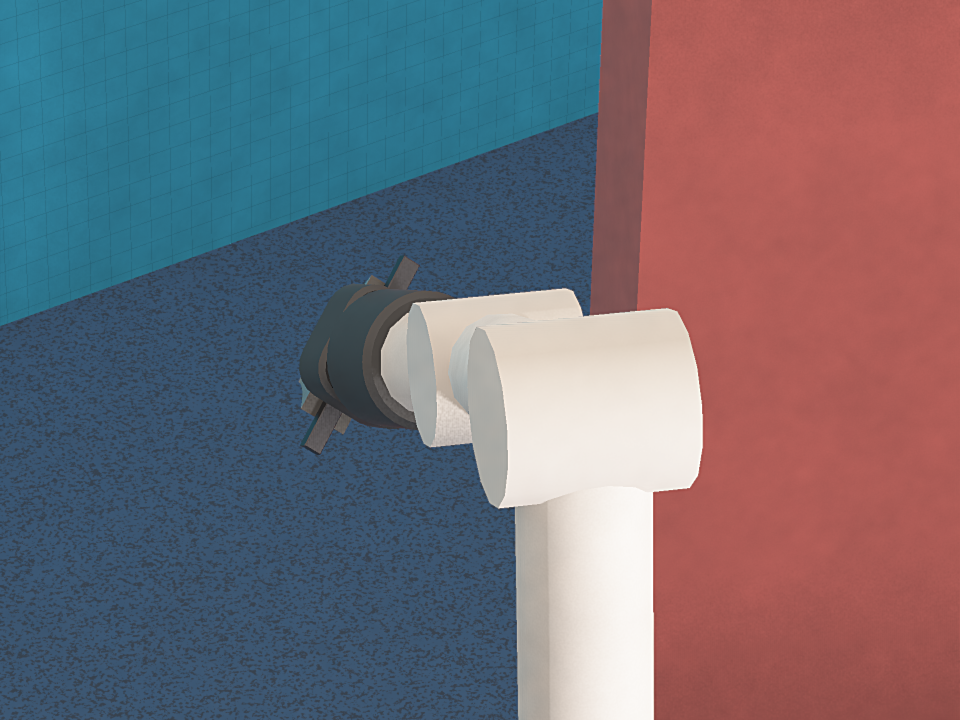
Is the point at [77, 11] at a shallower depth than the point at [461, 415]? Write 1 for yes and 0 for no.
Answer: 0
Where along the depth axis is the point at [95, 693], counting from the camera?
Answer: I'd estimate 3.55m.
How far do you reckon the point at [461, 415] is from the point at [77, 11]?
Answer: About 2.32m apart.
